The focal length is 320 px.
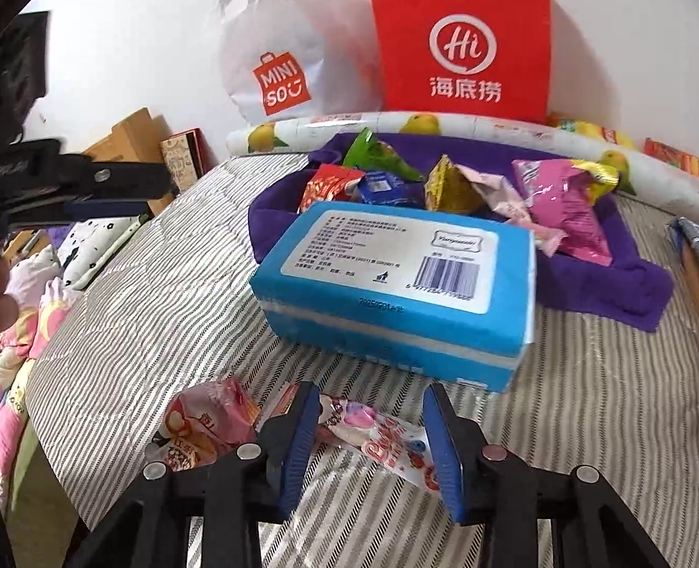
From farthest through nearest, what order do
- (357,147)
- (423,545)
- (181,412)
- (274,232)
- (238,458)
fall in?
(357,147) > (274,232) > (181,412) > (423,545) > (238,458)

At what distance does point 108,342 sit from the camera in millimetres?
251

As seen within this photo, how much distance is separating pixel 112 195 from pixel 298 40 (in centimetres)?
37.7

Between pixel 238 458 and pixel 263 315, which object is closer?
pixel 238 458

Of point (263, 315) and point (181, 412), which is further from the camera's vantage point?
point (263, 315)

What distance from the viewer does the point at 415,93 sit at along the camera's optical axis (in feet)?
1.246

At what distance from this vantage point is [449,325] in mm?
140

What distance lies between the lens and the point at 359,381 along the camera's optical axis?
0.604 ft

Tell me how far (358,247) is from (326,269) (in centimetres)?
2.3

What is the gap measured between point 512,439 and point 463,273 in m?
0.093

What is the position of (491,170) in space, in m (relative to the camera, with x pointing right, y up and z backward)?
(0.161, 0.135, -0.330)

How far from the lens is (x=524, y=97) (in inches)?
12.28

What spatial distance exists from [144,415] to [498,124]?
1.483ft

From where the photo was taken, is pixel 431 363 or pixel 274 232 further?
pixel 274 232

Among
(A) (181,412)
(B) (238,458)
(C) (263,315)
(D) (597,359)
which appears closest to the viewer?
(B) (238,458)

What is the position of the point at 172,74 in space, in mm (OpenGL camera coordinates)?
(-472, 557, -614)

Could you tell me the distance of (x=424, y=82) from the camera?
36.3cm

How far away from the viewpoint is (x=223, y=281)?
27.8 cm

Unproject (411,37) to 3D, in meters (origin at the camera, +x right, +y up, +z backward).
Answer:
(0.073, 0.321, -0.320)

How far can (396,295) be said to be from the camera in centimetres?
15.2

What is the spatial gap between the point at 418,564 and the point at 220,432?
117mm

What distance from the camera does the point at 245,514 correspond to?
0.052m

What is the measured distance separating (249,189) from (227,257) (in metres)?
0.143
